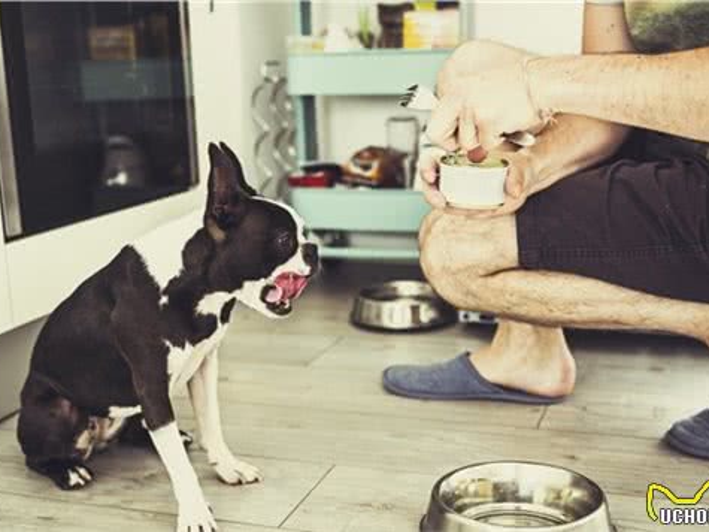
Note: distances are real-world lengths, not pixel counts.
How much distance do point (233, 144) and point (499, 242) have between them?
3.76 ft

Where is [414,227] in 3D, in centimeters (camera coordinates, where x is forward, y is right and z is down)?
(259, 15, -10)

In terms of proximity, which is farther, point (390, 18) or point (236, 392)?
point (390, 18)

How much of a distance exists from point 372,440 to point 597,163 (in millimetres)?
666

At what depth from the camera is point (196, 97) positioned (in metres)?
2.48

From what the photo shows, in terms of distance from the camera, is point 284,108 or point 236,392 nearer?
point 236,392

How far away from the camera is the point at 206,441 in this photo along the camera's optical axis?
162 centimetres

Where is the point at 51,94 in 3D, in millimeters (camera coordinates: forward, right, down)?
(2032, -616, -347)

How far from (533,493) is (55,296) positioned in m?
1.00

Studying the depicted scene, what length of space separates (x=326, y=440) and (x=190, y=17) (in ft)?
3.84

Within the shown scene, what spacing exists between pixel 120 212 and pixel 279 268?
33.7 inches

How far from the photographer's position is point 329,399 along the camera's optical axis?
200 cm

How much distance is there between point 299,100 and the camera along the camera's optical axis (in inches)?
111

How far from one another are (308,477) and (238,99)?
1.37 m

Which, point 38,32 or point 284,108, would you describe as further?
point 284,108

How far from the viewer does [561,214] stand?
1.72m

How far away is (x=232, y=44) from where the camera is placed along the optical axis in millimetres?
2688

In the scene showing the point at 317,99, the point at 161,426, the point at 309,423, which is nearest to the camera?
the point at 161,426

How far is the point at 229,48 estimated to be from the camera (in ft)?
8.79

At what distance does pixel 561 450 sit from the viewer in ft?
5.67

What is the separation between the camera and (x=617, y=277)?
1.69 metres

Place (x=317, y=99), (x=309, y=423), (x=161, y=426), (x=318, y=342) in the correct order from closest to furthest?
(x=161, y=426), (x=309, y=423), (x=318, y=342), (x=317, y=99)

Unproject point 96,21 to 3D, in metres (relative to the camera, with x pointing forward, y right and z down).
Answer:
(2.29, -0.59, -0.56)
